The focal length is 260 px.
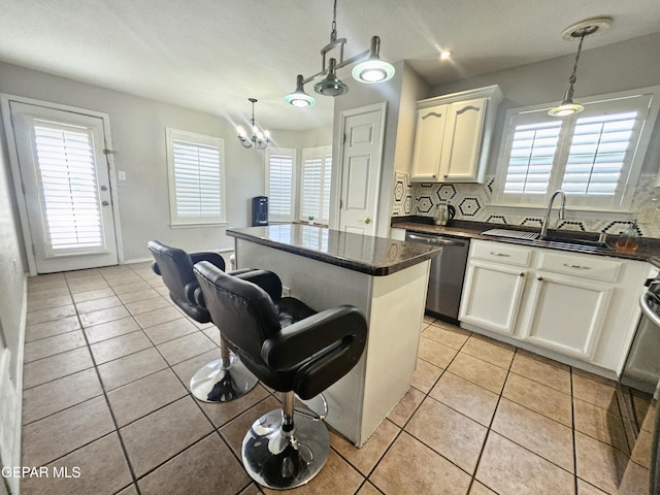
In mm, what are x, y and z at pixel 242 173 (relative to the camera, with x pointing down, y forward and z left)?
(-1414, 4961, 1671)

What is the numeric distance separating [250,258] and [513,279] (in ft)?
6.69

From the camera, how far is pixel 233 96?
11.6 feet

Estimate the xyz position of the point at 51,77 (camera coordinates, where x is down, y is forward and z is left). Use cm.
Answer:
(-201, 306, 330)

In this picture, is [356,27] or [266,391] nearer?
[266,391]

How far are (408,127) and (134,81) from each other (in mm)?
3378

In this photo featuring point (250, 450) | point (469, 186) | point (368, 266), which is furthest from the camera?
point (469, 186)

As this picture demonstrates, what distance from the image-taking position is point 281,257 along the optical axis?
151 cm

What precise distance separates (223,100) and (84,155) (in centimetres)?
192

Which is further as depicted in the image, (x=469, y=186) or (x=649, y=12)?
(x=469, y=186)

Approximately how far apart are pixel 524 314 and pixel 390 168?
1.72 m

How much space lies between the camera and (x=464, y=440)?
1309 mm

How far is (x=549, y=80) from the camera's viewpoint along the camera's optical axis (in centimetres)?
232

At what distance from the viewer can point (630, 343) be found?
1.63 meters

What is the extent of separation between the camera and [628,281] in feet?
5.51

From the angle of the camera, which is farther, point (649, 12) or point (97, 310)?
point (97, 310)

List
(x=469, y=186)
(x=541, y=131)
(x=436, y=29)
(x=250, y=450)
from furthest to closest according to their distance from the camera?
1. (x=469, y=186)
2. (x=541, y=131)
3. (x=436, y=29)
4. (x=250, y=450)

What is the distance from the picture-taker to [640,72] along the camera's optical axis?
198 centimetres

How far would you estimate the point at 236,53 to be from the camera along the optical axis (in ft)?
8.02

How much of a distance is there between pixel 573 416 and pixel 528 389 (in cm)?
23

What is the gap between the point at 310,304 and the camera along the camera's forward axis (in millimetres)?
1347

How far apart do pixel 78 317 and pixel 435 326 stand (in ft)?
10.7

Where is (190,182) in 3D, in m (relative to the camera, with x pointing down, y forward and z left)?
(-1.10, 4.33, 2.34)
